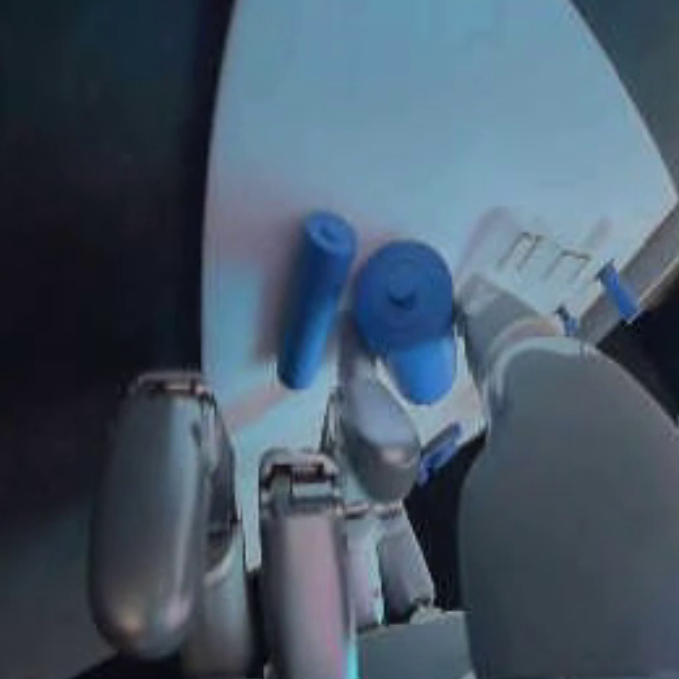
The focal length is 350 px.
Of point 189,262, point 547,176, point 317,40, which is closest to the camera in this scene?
point 317,40

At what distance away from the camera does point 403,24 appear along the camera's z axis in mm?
72

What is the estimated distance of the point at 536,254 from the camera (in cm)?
14.2

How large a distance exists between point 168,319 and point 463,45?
0.100 m

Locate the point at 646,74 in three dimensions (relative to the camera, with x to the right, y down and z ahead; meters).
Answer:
(0.126, -0.107, 0.105)

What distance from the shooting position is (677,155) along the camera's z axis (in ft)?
0.561

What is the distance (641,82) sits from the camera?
0.107 meters

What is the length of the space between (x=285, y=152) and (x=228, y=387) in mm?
73

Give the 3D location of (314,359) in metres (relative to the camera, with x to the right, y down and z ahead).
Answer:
(-0.008, 0.005, 0.114)

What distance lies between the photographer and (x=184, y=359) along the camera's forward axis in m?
0.114

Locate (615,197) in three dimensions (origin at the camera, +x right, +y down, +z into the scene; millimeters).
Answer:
(164, -81, 170)

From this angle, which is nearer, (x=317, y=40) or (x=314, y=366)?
(x=317, y=40)

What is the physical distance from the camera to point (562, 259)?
14.7 cm

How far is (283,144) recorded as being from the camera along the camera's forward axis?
0.082m

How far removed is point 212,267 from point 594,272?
0.272 meters

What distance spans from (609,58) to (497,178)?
0.061 meters

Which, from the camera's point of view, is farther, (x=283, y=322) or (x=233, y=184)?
(x=283, y=322)

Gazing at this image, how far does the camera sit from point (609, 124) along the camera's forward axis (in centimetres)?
12.2

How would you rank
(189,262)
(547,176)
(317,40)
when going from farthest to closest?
(547,176) > (189,262) > (317,40)

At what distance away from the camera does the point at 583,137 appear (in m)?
0.121

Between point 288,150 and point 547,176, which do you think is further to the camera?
point 547,176

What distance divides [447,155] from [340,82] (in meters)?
0.044

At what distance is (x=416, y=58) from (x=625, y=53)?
9.7 cm
